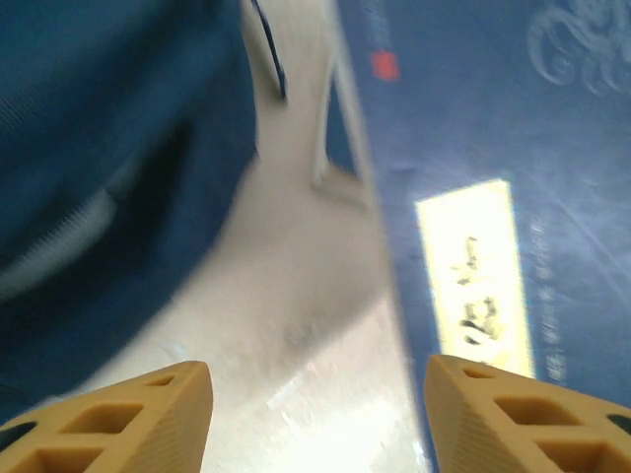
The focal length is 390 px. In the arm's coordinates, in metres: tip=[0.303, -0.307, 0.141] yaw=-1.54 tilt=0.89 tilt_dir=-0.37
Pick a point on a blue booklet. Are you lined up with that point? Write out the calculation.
Blue booklet: at (496, 102)
Where the gripper would land if lowered straight down: (209, 371)
Gap right in the image ≈ 0.049 m
Gap up in the image ≈ 0.079 m
Image right, in the arm's axes = (cos(yaw), sin(yaw)) = (cos(-1.54), sin(-1.54)) = (0.031, -1.000)
Image up, in the arm's axes = (-sin(yaw), cos(yaw)) = (1.000, 0.031)
Move = gap right × image right + gap up × image up = 0.049 × (0.031, -1.000) + 0.079 × (1.000, 0.031) = (0.081, -0.047) m
New position = tip + move = (0.303, -0.307) + (0.081, -0.047) = (0.384, -0.354) m
Length of the move = √(0.081² + (-0.047)²) = 0.094 m
Lined up (within 0.02 m)? 0.094 ≥ 0.02, so no
